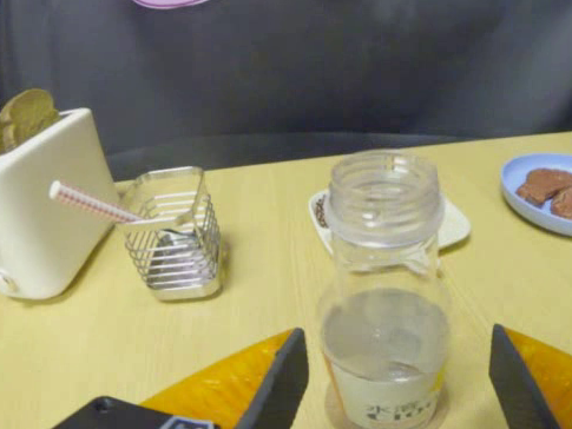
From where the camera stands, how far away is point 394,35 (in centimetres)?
61.5

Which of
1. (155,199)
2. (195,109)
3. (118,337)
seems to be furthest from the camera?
(195,109)

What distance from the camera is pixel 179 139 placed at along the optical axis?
0.73 m

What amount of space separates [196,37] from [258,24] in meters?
0.12

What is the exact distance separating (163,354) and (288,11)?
0.62m

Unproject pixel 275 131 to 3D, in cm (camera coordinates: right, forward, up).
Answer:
(-2.5, 71.9, 17.7)

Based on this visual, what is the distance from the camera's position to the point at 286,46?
0.64 m

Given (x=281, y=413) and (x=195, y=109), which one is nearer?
(x=281, y=413)

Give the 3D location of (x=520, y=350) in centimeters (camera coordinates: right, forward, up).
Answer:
(7.5, 10.6, -5.6)

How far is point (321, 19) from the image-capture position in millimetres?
607

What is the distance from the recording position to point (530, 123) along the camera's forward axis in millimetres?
682

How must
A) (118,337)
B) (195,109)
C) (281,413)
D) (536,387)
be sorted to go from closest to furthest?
1. (536,387)
2. (281,413)
3. (118,337)
4. (195,109)

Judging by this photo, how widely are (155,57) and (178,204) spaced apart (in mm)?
444

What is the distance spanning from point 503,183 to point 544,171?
0.10 meters

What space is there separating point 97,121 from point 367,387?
29.87 inches

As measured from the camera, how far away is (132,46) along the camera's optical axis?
632 millimetres

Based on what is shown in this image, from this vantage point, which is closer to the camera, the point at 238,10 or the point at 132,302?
the point at 132,302

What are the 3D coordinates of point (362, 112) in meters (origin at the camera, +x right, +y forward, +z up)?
(0.138, 0.695, 0.220)

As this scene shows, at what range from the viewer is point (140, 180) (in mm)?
369

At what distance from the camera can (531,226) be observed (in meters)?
0.38

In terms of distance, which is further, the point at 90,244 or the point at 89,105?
the point at 89,105

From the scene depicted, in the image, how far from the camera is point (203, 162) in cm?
75.3

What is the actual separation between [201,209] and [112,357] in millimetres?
193
